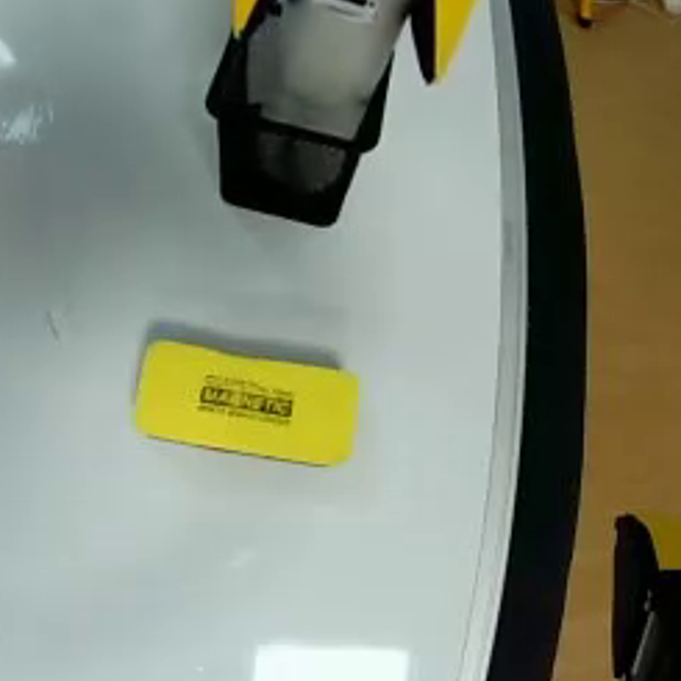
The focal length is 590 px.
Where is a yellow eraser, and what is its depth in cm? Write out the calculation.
Position in the image: (204, 396)
Opposite edges: (141, 386), (354, 422)
Size in pixels = sqrt((354 - 141)^2 + (422 - 386)^2) = 216 px
Physical size ≈ 10.8 cm
Depth = focal length * physical size / size in pixels = 590 * 10.8 / 216 = 29.5 cm
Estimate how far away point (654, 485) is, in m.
1.07
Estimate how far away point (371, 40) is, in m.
0.20
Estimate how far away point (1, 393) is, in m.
0.30
